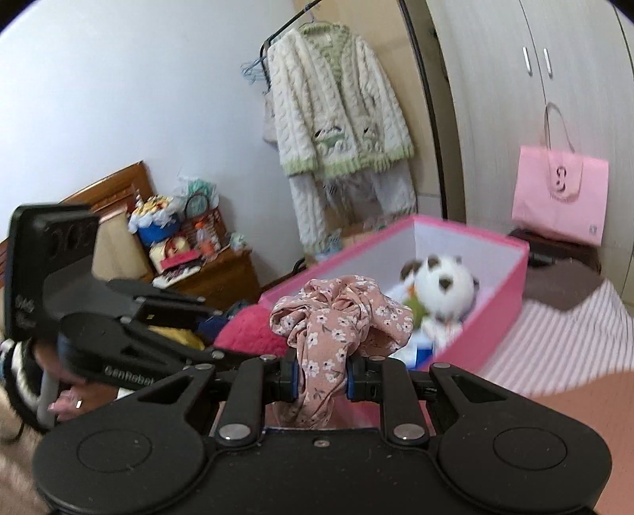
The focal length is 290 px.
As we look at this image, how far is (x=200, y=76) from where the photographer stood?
3.800ft

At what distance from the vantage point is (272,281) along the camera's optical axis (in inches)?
70.71

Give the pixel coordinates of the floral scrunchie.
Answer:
[340, 320]

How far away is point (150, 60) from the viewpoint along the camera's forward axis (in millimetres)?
990

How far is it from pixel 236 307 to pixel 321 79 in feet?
3.237

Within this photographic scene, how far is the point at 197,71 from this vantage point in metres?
1.141

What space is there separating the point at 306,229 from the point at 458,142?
2.626ft

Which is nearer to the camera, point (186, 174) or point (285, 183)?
point (186, 174)

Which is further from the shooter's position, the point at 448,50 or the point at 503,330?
the point at 448,50

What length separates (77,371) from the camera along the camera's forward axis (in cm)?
10.3

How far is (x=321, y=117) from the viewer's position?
0.956m

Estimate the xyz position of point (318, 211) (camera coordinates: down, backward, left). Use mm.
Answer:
(-274, -1149, 9)

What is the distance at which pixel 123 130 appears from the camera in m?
1.068

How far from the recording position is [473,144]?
868 mm

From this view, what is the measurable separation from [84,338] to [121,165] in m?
1.455

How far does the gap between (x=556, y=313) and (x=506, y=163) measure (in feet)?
2.351

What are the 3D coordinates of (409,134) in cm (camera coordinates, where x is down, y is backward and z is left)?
(-59.8, -106.6, -36.2)

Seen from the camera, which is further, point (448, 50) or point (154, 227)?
point (154, 227)
